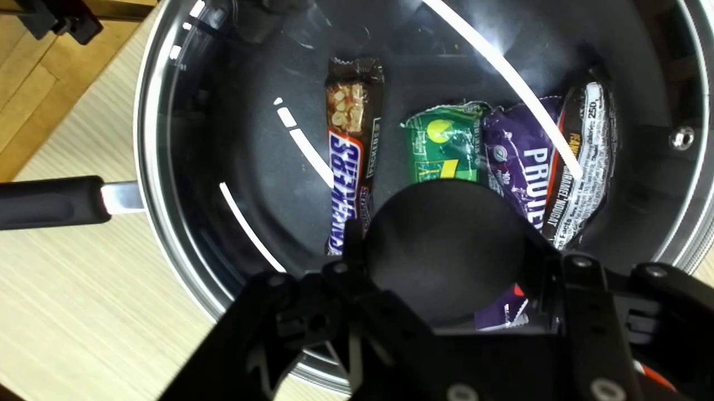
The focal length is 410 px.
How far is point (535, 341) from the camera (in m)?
0.090
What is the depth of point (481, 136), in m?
0.232
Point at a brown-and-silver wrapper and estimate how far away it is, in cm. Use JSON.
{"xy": [586, 150], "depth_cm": 22.1}
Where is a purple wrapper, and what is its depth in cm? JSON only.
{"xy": [519, 150], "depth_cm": 22.4}
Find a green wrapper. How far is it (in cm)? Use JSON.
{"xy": [444, 145], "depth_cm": 22.9}
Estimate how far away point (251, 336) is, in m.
0.094
